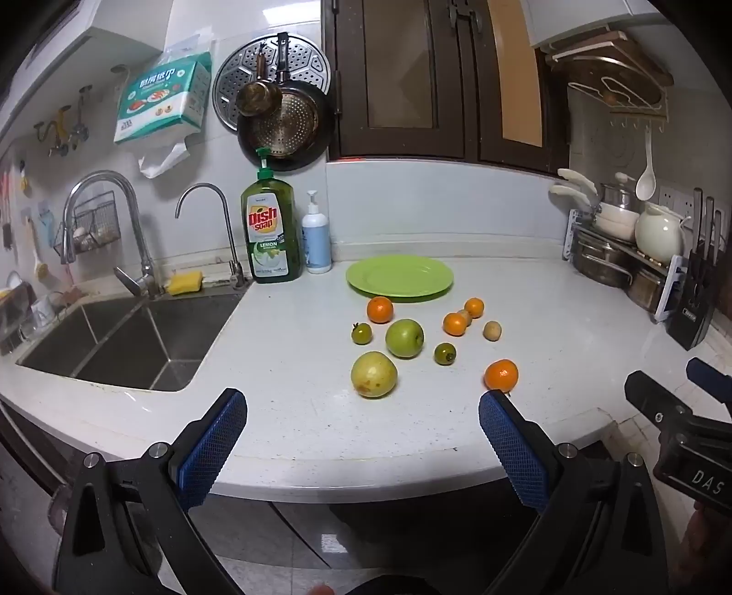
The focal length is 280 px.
Question: Say the depth of the surface at (141, 178). Report lengths in centimetres. Answer in JSON.
Answer: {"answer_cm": 53.9}

Question: how much further back is the surface at (271, 300) compared to the surface at (233, 350)
Report lengths in centimetres. Answer in JSON.
Answer: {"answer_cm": 13.8}

Question: What distance is there between the surface at (392, 262) and the surface at (141, 178)? Report lengths in centimetres. Answer in JSON.
Answer: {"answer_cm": 74.1}

Question: How far away does the surface at (156, 434) sit from the point where this was shot? Report lengths in centimetres. Answer in JSON.
Answer: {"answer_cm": 23.8}

Question: The surface at (448, 433): less than 10 cm from camera? Answer in JSON.
Answer: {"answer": false}

Question: Determine the distance from the surface at (271, 300) to the surface at (448, 433). Report lengths in centimetres. Answer in JSON.
Answer: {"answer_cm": 40.0}

Question: How much distance separates the camera from the surface at (392, 262)? Report lengths in centimetres. Answer in JSON.
Answer: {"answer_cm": 64.2}

Question: Say how far the surface at (214, 291) is from the surface at (156, 434). Report lengths in centimetres. Answer in JSON.
Answer: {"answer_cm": 43.9}

